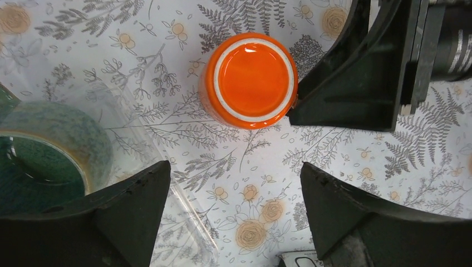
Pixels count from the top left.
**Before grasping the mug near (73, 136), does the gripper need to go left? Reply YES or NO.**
YES.

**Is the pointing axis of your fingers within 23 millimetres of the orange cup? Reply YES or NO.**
YES.

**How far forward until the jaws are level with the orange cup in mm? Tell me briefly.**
About 79 millimetres.

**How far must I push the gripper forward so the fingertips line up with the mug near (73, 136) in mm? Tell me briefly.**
I'd say 36 millimetres.

